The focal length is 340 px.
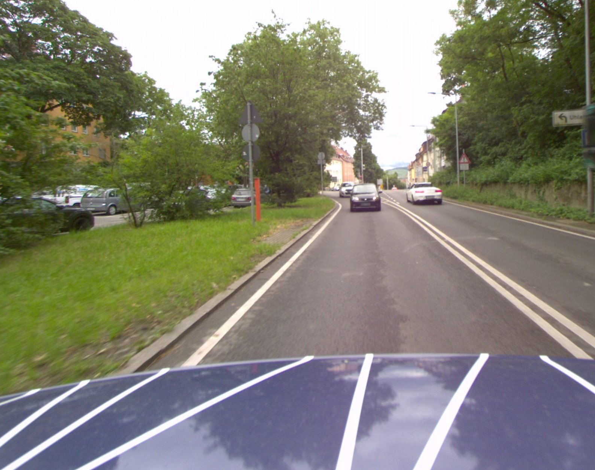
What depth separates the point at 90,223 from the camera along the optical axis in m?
14.3

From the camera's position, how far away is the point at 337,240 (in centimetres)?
987

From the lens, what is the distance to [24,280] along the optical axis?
22.7 ft

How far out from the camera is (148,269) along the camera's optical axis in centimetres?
712

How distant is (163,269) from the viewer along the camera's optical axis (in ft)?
23.1

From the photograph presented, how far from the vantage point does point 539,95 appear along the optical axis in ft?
44.3

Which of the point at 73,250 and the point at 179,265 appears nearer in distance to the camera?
the point at 179,265

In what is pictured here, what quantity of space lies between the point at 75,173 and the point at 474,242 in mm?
10046

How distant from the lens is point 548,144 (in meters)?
13.8

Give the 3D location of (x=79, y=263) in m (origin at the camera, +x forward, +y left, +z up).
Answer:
(8.03, 4.14, -0.46)

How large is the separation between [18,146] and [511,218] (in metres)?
15.0

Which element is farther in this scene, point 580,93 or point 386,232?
point 580,93

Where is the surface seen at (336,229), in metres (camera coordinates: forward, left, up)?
(12.31, -1.52, 0.22)

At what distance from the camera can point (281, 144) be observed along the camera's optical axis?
62.0 feet

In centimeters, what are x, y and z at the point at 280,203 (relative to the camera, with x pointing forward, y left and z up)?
(1957, 72, 182)

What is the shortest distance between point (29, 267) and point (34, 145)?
368cm

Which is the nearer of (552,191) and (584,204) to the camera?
(584,204)

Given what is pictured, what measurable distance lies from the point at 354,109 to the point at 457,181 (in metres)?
11.8

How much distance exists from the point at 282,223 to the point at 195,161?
153 inches

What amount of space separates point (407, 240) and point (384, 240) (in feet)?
2.02

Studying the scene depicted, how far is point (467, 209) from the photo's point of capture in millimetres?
15836

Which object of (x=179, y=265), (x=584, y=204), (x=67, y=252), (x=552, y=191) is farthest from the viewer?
(x=552, y=191)

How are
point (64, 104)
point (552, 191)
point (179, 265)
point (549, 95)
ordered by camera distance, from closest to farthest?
point (179, 265)
point (552, 191)
point (549, 95)
point (64, 104)
